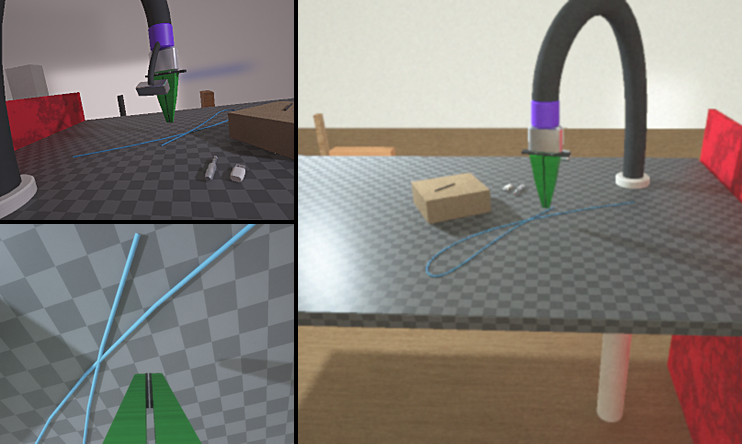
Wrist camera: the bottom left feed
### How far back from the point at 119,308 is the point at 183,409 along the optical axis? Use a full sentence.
Compared with the point at 119,308, the point at 183,409 is farther from the lens by 2.0 in.

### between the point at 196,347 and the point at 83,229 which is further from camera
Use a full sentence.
Of the point at 196,347 and the point at 83,229, the more distant from the viewpoint is the point at 196,347.

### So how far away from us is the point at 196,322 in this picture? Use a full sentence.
The distance from the camera to the point at 196,322 comes out to 5.2 in.

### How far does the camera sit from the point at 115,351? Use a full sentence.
Along the camera's viewing axis, the point at 115,351 is 5.5 in out.

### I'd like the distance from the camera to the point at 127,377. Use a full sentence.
The photo places the point at 127,377 at a depth of 6.1 in.

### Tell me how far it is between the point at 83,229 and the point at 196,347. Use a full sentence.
The distance from the point at 83,229 to the point at 196,347 is 4.4 in.

